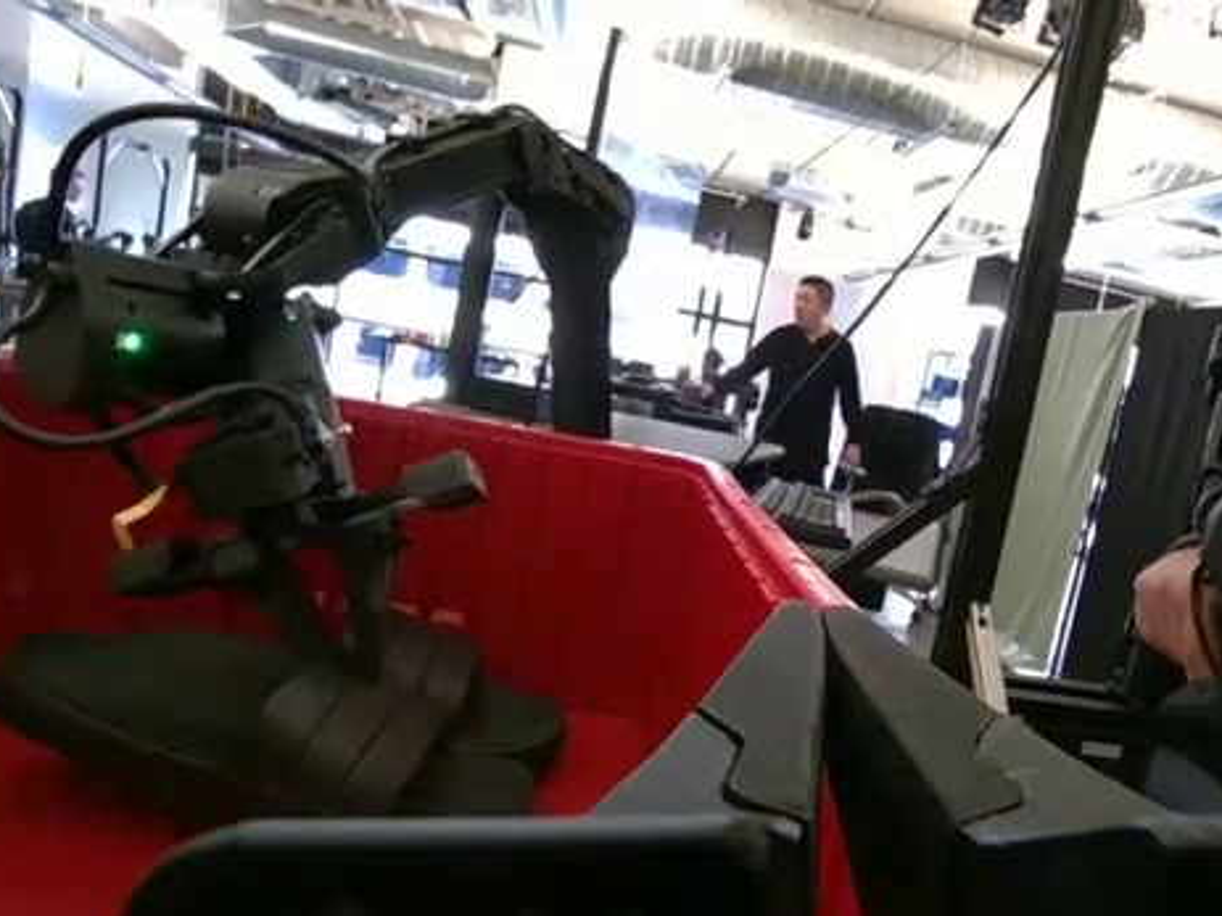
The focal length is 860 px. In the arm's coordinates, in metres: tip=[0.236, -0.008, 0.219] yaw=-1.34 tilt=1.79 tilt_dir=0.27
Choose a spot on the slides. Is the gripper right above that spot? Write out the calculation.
Slides: pixel (275, 714)
Spot straight below the gripper: below the picture
Gap right in the picture ≈ -0.196 m
Gap up in the picture ≈ 0.274 m
Picture right, in the arm's axes = (cos(yaw), sin(yaw)) = (cos(-1.34), sin(-1.34)) = (0.229, -0.973)
Picture up, in the arm's axes = (-sin(yaw), cos(yaw)) = (0.973, 0.229)
Move = gap right × picture right + gap up × picture up = -0.196 × (0.229, -0.973) + 0.274 × (0.973, 0.229) = (0.222, 0.253) m
Target = tip + move = (0.236, -0.008) + (0.222, 0.253) = (0.458, 0.245) m
Length of the move = √(0.222² + 0.253²) = 0.337 m
Lined up (within 0.02 m)? 0.337 ≥ 0.02, so no
